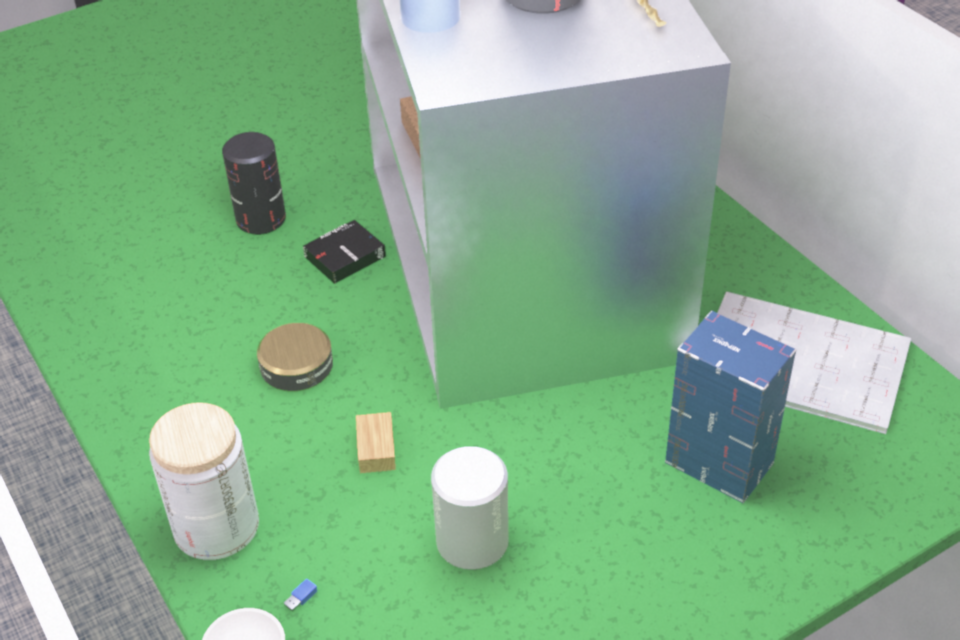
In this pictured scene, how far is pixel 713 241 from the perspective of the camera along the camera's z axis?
1683 millimetres

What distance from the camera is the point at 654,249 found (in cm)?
139.3

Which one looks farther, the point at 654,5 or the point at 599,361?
the point at 599,361

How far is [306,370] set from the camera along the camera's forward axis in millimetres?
1490

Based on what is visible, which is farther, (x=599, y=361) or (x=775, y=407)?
(x=599, y=361)

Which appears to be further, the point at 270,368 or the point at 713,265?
the point at 713,265

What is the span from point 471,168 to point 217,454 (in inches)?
14.33

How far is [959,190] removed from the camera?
1.455 m

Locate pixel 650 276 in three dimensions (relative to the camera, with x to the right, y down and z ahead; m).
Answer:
(0.183, -0.047, 1.419)

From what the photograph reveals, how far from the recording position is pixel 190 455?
4.100ft

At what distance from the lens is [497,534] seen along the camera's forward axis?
1.302 meters

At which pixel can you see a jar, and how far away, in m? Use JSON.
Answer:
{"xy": [204, 480], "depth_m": 1.255}

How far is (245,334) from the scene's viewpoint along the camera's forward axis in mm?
1582

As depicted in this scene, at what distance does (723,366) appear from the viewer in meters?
1.281

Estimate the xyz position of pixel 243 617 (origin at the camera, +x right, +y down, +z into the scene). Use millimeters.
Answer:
(-230, 289, 1282)

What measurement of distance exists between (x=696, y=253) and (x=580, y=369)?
0.192 m

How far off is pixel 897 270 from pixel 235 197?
0.825 metres

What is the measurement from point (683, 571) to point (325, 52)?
41.81 inches
